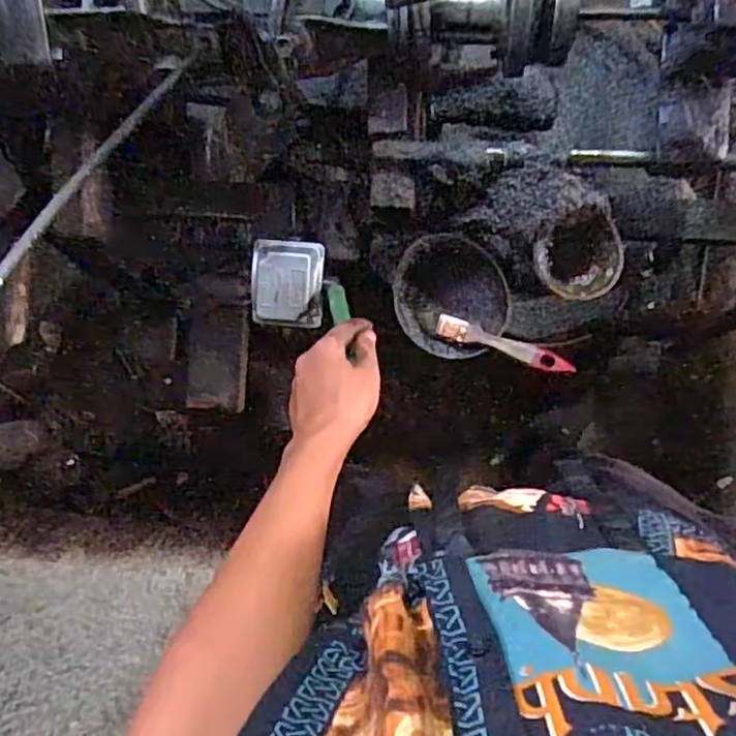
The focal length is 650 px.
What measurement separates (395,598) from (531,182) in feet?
1.314

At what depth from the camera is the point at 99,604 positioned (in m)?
1.035

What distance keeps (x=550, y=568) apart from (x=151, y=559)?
3.409 feet

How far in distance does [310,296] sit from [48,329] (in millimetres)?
902

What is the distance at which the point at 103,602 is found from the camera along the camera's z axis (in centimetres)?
104.1

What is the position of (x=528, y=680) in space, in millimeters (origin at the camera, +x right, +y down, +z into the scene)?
(68, 133, 275)

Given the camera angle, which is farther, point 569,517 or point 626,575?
point 569,517

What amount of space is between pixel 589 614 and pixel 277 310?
435mm

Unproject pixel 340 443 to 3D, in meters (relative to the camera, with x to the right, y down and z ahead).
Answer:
(-0.021, 0.057, 0.487)

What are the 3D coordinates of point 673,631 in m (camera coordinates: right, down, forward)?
(0.140, 0.121, 0.296)

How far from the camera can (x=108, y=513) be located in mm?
1375

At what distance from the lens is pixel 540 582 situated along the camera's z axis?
34.0cm

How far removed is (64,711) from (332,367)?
588 mm

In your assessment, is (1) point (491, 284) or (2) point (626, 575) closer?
(2) point (626, 575)

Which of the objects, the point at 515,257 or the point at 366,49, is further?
the point at 515,257

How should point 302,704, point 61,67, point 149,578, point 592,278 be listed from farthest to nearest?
point 149,578
point 592,278
point 61,67
point 302,704

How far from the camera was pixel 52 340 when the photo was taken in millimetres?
1341

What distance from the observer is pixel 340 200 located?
67.0cm

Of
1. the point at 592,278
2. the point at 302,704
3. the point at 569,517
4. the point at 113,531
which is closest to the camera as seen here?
the point at 302,704

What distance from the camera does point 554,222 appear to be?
0.588 meters

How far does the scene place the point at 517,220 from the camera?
598 millimetres

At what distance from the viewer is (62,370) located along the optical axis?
1358 mm
